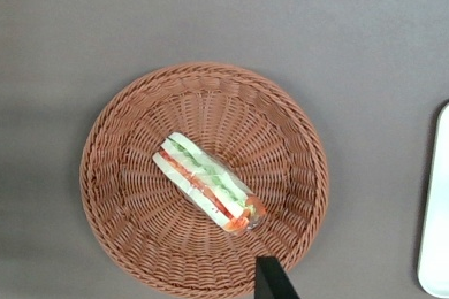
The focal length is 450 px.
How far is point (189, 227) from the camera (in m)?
0.582
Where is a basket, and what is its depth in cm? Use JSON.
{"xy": [226, 107], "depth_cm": 55.4}
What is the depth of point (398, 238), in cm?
58.0
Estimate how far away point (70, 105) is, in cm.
58.3
